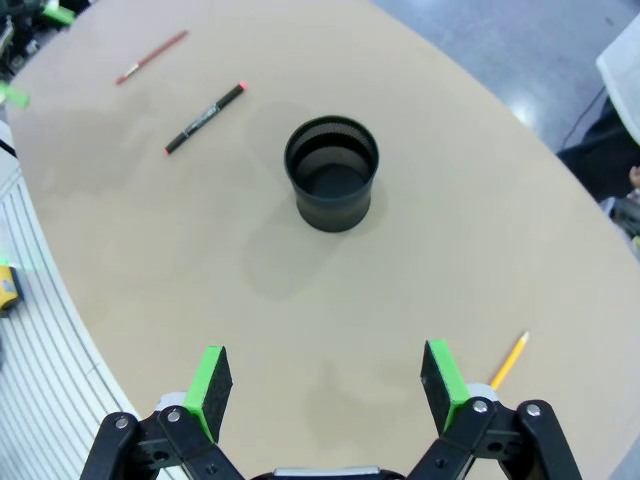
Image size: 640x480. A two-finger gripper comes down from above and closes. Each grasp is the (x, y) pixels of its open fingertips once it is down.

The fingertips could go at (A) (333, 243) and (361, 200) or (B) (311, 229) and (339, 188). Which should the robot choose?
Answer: B

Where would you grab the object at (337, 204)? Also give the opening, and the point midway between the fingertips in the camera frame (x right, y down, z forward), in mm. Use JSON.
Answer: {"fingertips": [[301, 230], [329, 184]], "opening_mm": 51, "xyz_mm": [-4, -39, 330]}

